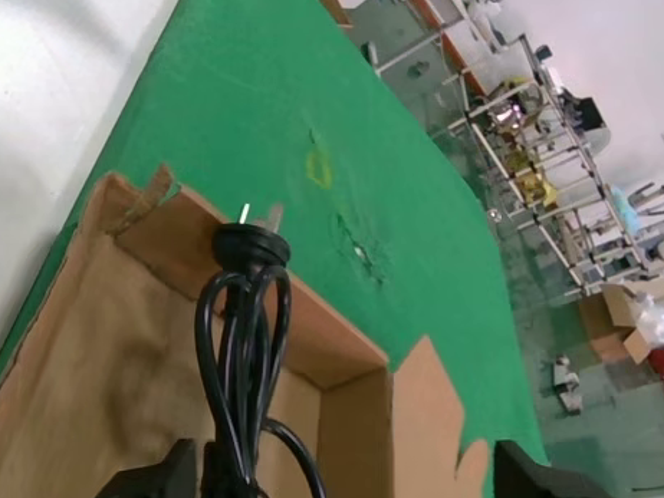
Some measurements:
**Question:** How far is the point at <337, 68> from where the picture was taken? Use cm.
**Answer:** About 64.0 cm

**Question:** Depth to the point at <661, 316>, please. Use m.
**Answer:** About 5.337 m

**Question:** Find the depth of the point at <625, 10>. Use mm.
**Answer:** About 4668 mm

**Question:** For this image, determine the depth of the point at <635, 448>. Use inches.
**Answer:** About 179.1 in

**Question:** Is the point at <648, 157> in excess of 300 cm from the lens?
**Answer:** Yep

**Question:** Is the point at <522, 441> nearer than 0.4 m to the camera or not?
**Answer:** Nope

